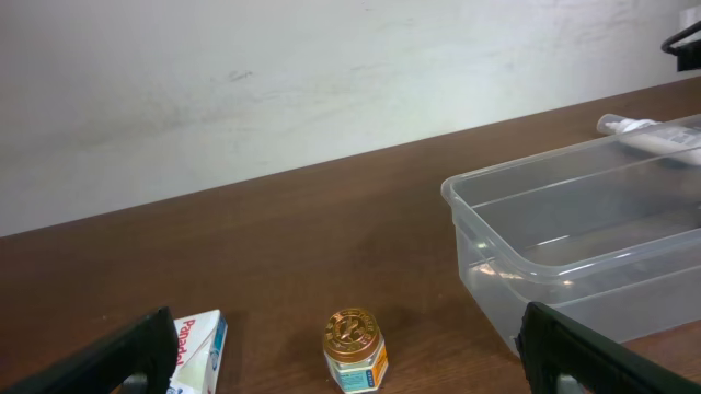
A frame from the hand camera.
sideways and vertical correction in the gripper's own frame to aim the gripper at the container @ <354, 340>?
right 0.2cm, then down 11.7cm
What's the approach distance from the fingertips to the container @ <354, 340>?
~9.9cm
